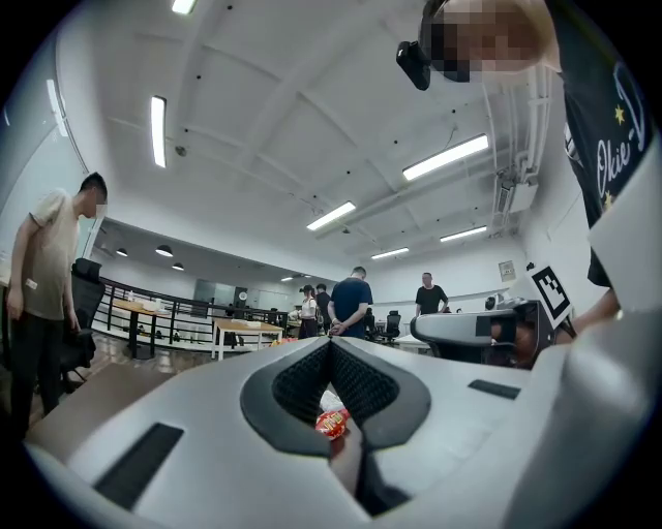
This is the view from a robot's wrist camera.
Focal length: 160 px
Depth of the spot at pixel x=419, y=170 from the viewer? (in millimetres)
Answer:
approximately 1682 millimetres
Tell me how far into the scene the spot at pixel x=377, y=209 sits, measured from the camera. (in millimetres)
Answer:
approximately 3461 millimetres
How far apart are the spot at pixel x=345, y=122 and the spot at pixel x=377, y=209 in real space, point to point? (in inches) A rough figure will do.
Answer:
approximately 79 inches
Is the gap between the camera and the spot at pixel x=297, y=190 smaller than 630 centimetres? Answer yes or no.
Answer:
yes
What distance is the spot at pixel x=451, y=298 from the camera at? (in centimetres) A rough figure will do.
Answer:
approximately 397 centimetres
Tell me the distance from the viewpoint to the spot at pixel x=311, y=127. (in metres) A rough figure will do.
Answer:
approximately 2.00 metres
